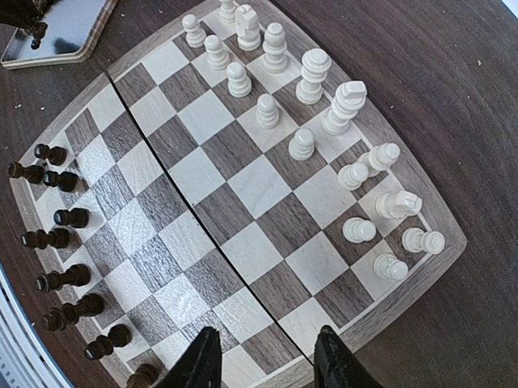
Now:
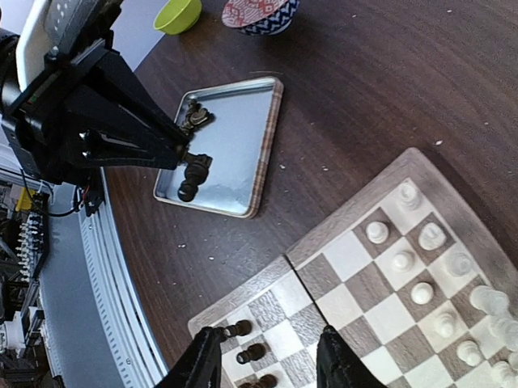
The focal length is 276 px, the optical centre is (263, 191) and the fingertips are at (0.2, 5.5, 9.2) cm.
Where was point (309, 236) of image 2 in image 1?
[131, 51]
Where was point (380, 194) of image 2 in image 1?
[205, 11]
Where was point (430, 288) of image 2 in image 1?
[248, 82]
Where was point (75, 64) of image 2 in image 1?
out of view
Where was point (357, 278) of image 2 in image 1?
[172, 79]
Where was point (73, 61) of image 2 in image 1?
out of view
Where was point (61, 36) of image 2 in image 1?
out of view
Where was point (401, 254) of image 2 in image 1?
[219, 54]
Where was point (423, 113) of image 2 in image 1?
out of view
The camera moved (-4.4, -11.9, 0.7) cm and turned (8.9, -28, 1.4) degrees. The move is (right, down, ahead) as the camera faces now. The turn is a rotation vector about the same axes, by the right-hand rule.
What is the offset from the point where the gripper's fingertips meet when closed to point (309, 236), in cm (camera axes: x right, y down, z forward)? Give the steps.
In image 1: (131, 51)
Lens distortion: too large to triangulate
Estimated depth ≈ 22.8 cm
Right of the camera = (x - centre x) * depth / focal length = (309 - 263) * 22.8 / 276 = 3.8 cm
Down from the camera = (y - centre y) * depth / focal length = (236 - 191) * 22.8 / 276 = 3.7 cm
From the fingertips = (right, down, depth) - fingertips = (3.8, 3.7, 22.8) - (0.2, 5.5, 9.2) = (3.6, -1.8, 13.6) cm
Between the fingers? no
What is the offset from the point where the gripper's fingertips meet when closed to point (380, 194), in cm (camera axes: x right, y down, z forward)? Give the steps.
In image 1: (205, 11)
Lens distortion: too large to triangulate
Estimated depth ≈ 20.6 cm
Right of the camera ≈ 9.4 cm
Down from the camera ≈ 0.2 cm
From the fingertips = (right, down, depth) - fingertips = (9.4, 0.2, 20.6) - (0.2, 5.5, 9.2) = (9.2, -5.3, 11.4) cm
Between the fingers? no
